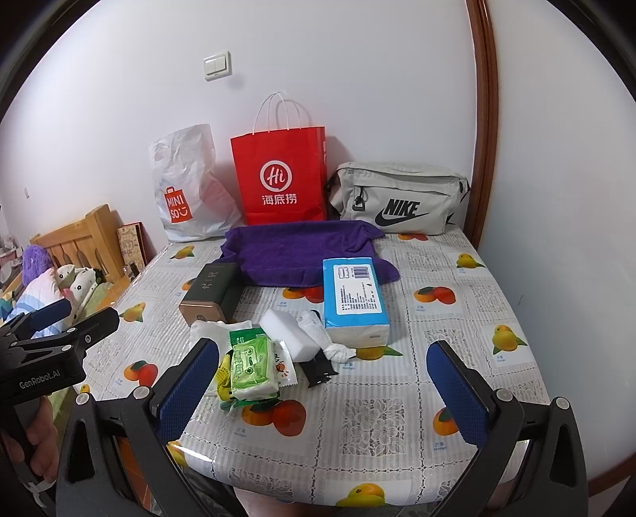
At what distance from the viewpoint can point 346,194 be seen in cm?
61.9

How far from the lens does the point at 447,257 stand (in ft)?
1.74

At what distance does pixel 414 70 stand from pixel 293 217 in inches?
22.30

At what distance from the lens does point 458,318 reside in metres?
0.38

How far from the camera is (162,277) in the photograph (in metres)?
0.52

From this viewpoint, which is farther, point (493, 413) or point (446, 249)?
point (446, 249)

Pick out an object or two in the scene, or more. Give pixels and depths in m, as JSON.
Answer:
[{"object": "white sponge", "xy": [287, 332], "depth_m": 0.307}, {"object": "grey Nike bag", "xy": [398, 199], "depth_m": 0.574}, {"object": "twisted white cloth", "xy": [324, 338], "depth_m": 0.321}, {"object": "green wipes pack", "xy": [251, 366], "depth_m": 0.265}, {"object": "blue tissue pack", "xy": [354, 298], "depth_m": 0.354}, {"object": "purple towel", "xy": [298, 247], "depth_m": 0.585}]

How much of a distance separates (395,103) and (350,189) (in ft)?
0.99

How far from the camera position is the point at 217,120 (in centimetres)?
60.0

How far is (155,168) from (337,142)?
1.710 ft

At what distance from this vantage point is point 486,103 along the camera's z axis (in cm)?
47.2

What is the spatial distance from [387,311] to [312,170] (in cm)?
38.3

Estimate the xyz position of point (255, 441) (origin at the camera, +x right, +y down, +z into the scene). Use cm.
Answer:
(-8.2, 20.6, 23.5)

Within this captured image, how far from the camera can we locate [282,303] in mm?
438

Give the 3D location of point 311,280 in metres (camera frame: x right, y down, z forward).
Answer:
(-0.022, 0.018, 0.459)

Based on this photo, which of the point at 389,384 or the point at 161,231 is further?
the point at 161,231

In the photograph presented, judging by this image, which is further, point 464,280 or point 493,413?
point 464,280

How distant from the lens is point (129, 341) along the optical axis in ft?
1.16
